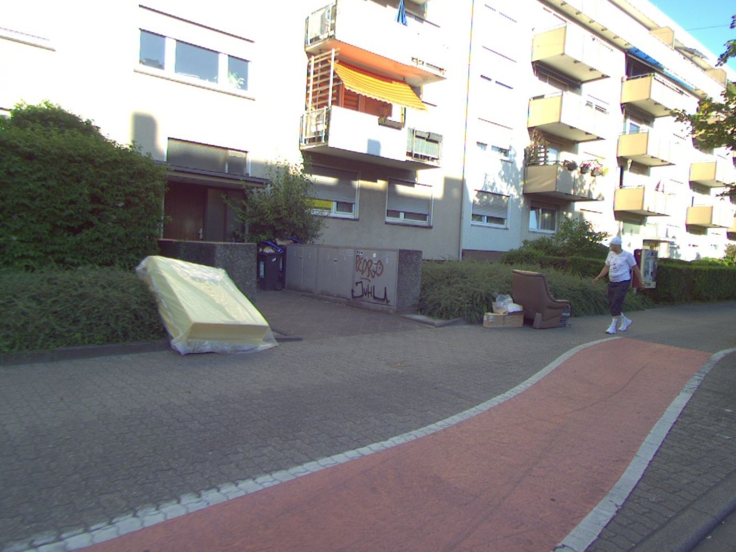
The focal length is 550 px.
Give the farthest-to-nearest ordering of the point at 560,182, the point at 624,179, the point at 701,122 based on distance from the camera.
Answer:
1. the point at 624,179
2. the point at 560,182
3. the point at 701,122

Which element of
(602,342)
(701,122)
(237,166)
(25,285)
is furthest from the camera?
(701,122)

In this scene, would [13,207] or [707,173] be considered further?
[707,173]

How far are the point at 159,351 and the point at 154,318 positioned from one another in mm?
463

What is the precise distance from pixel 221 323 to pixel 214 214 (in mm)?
8233

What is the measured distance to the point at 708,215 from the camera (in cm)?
3476

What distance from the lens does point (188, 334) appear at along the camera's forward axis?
598 cm

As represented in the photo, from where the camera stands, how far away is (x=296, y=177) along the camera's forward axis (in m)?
13.1

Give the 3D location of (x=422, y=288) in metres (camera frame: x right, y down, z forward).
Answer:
(1.08, 0.23, 10.87)

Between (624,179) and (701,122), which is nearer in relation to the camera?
(701,122)

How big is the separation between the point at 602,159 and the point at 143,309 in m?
26.6

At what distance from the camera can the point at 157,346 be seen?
6.16 metres

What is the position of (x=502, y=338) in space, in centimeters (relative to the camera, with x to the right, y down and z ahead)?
(203, 90, 835)

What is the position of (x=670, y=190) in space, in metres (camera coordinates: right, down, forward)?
(16.16, -4.42, 29.44)

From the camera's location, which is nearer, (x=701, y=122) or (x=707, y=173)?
(x=701, y=122)

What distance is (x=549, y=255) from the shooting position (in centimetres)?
1800

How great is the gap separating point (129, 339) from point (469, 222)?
16.6 metres

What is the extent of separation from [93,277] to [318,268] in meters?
6.01

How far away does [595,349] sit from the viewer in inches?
311

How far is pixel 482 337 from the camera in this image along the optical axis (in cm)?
841

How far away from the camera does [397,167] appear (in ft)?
60.5

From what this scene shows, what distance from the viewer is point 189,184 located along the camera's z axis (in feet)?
44.1

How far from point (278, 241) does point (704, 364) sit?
29.5 feet
